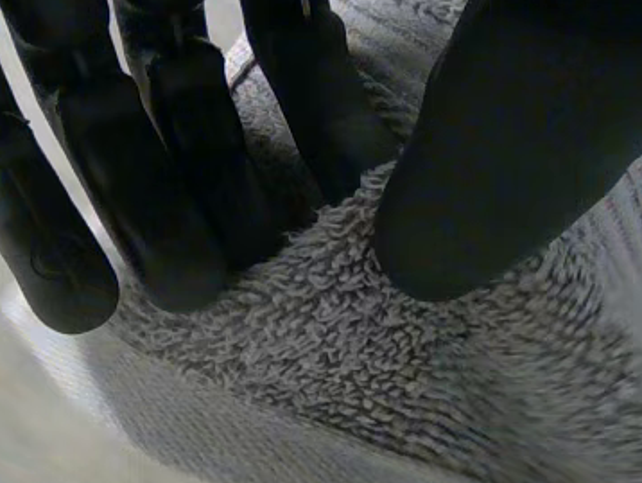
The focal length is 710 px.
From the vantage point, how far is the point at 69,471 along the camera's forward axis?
0.577 meters

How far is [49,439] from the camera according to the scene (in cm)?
57.7

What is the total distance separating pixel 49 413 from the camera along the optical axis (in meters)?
0.581

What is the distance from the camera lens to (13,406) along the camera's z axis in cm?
57.4

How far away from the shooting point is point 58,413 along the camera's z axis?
0.583 m
